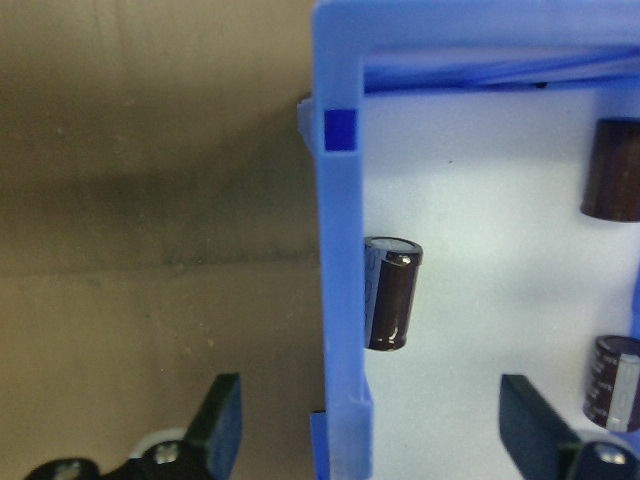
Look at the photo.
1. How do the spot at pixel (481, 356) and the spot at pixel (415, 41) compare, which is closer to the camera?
The spot at pixel (415, 41).
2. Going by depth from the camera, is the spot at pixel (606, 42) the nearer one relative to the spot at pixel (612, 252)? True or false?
True.
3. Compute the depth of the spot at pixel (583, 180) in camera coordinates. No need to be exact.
Approximately 26 cm.
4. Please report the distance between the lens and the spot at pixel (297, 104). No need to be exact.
Approximately 24 cm.
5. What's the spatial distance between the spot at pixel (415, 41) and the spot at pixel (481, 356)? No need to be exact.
Approximately 23 cm.
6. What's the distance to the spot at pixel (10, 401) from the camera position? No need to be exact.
Approximately 27 cm.
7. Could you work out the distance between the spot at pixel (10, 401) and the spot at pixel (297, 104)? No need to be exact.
Approximately 24 cm.
